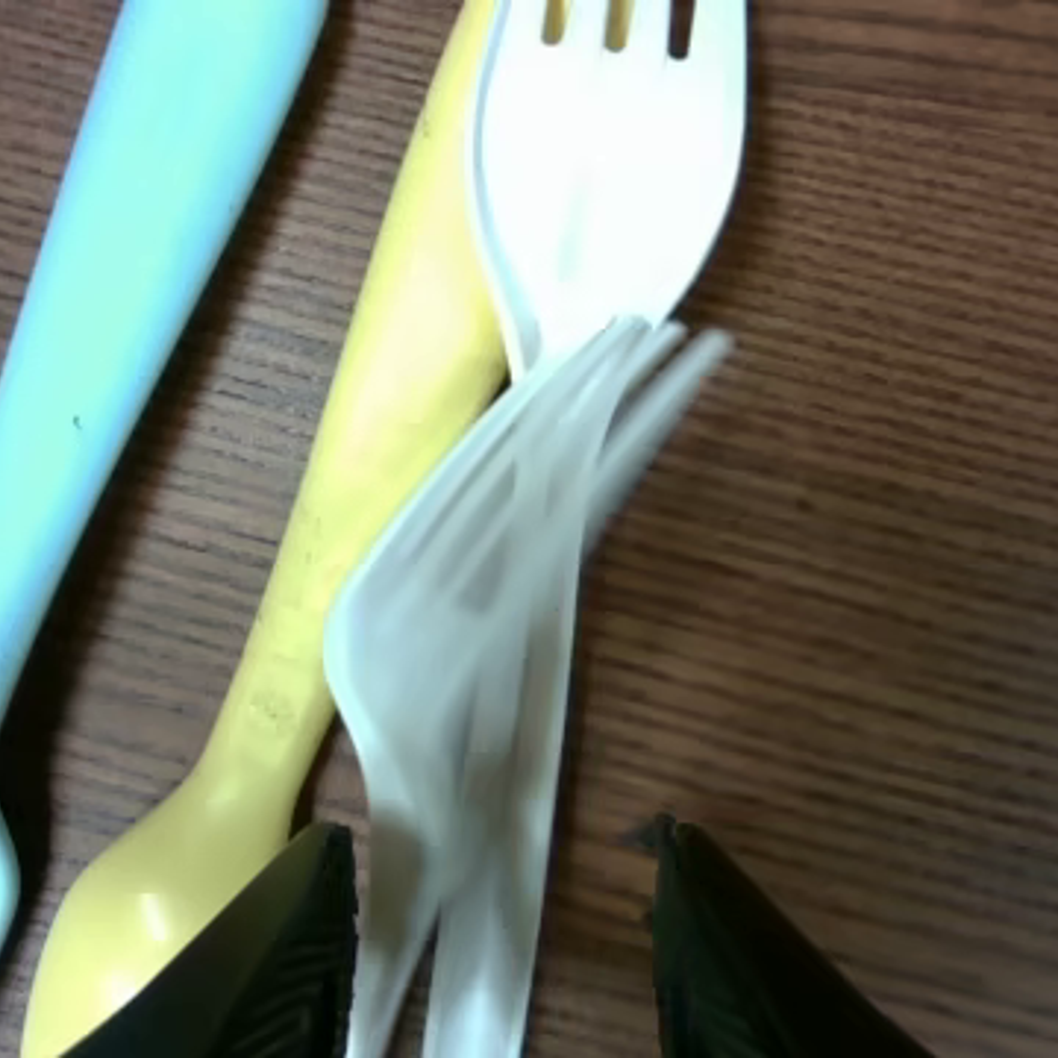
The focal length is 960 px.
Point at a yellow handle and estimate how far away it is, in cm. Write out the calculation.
Location: (415, 383)
Edges: (330, 390), (461, 435)
Apparent span = √((461 − 330)² + (435 − 390)²) = 139 px
Real span ≈ 1.6 cm
Distance = focal length × real span / apparent span = 960 × 1.6 / 139 = 11.1 cm
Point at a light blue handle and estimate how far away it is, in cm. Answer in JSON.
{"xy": [207, 57], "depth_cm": 10.4}
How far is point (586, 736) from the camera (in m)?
0.111
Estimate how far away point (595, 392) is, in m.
0.104
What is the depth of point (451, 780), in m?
0.108
